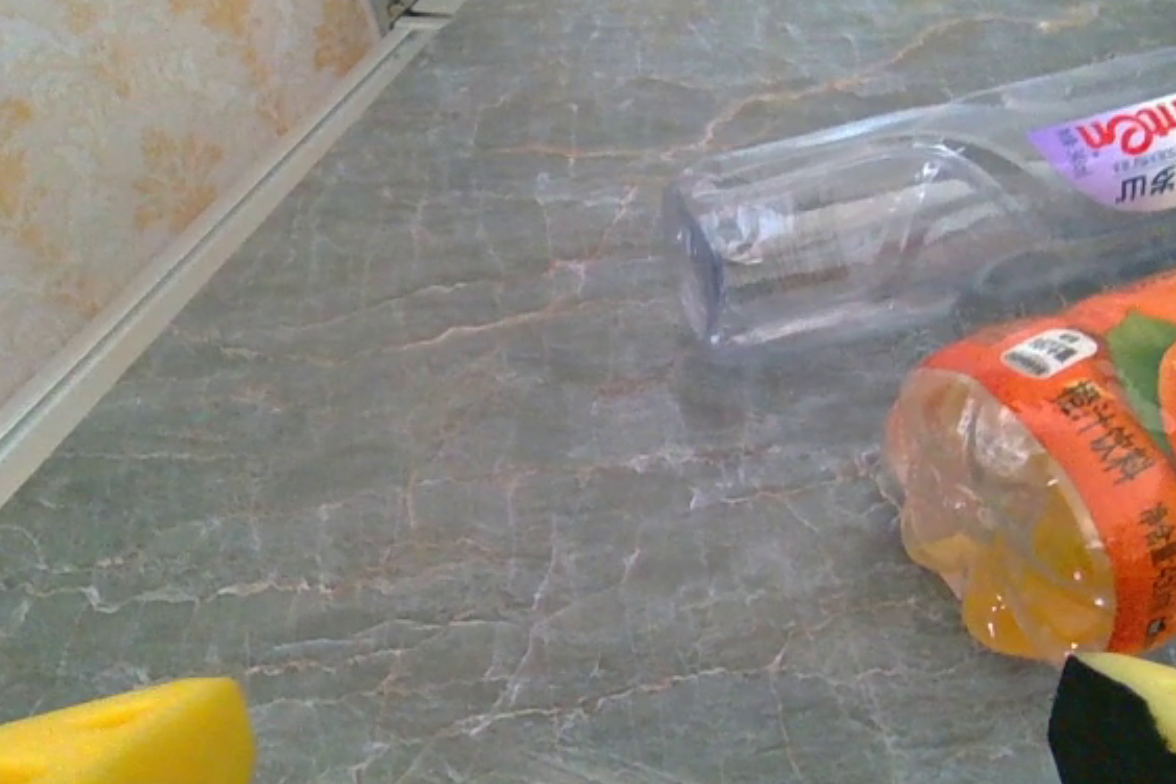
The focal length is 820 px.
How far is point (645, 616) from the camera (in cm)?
18.2
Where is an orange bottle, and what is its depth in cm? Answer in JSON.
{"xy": [1099, 461], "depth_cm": 12.8}
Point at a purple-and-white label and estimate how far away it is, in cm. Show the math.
Position in the image: (1152, 155)
Endpoints: (1144, 103), (1172, 205)
Apparent size = √((1172 - 1144)² + (205 - 103)²) = 106 px
True size ≈ 2.6 cm
Depth = focal length × true size / apparent size = 820 × 2.6 / 106 = 20.1 cm
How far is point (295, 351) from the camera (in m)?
0.248
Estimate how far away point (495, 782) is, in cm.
16.2
